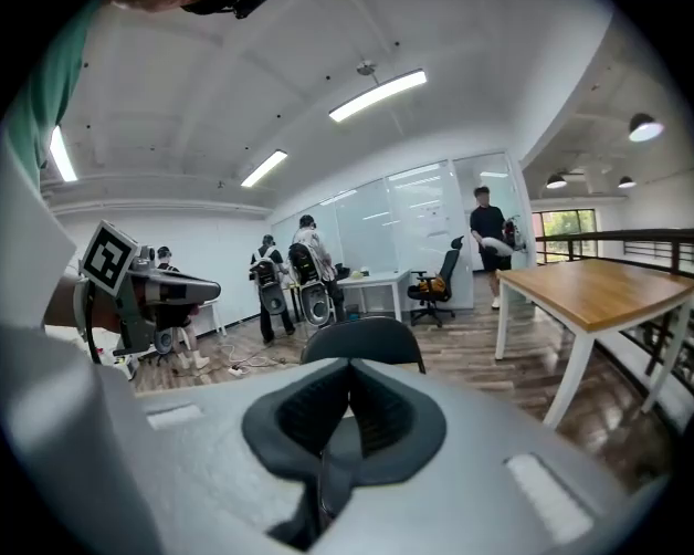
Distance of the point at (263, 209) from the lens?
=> 153.4 in or so.
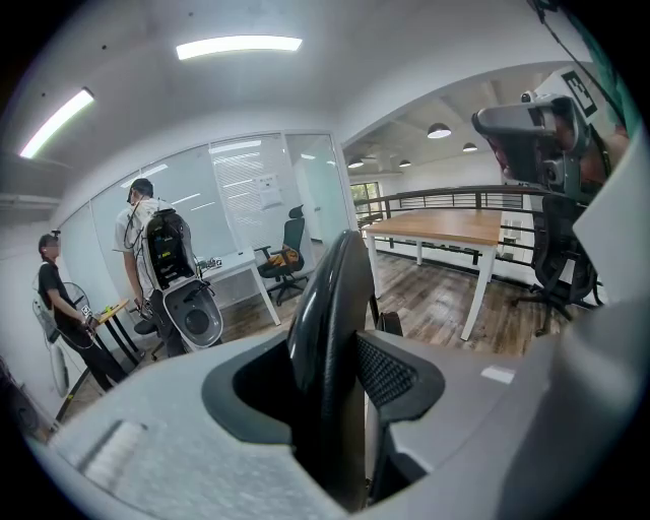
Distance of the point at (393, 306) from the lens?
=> 54.9 in or so.
